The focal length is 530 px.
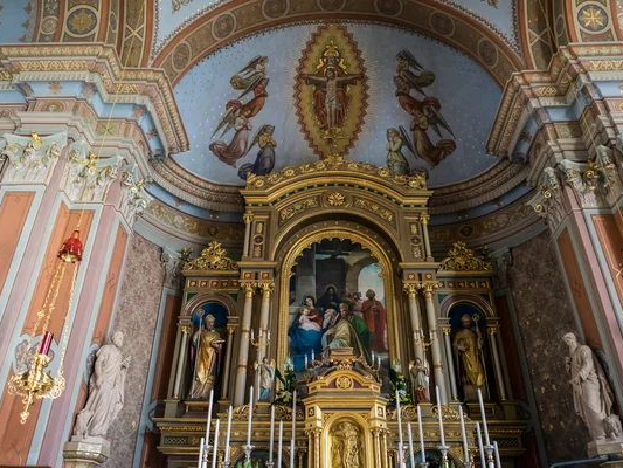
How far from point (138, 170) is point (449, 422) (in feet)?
20.0

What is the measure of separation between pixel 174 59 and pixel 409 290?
6.04m

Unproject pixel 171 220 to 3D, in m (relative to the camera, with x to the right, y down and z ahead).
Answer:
(-2.79, -0.27, 10.49)

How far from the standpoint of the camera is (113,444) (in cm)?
768

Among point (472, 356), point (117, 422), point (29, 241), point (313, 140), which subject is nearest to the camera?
point (29, 241)

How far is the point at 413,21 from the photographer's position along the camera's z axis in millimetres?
11024

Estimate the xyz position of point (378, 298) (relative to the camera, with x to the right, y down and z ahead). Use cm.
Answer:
(124, 120, 984)

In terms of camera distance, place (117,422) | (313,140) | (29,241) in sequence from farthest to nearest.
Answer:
(313,140), (117,422), (29,241)

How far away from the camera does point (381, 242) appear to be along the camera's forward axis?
10.2m

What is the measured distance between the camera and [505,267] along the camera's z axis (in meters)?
10.1

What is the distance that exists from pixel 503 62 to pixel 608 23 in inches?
65.5

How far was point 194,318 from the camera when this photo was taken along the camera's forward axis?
9.69 metres

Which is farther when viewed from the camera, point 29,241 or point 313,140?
point 313,140

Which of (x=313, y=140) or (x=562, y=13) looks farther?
(x=313, y=140)

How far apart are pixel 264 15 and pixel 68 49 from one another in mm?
4455

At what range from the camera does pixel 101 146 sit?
785cm

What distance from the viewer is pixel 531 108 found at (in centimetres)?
830

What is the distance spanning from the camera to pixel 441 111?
11.6 meters

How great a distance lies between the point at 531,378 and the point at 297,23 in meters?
8.48

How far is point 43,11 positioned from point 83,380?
20.0 feet

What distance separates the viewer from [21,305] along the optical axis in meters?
6.16

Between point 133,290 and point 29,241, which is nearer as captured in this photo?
point 29,241

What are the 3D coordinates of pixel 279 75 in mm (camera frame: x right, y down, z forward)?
(-704, -3532, 11799)
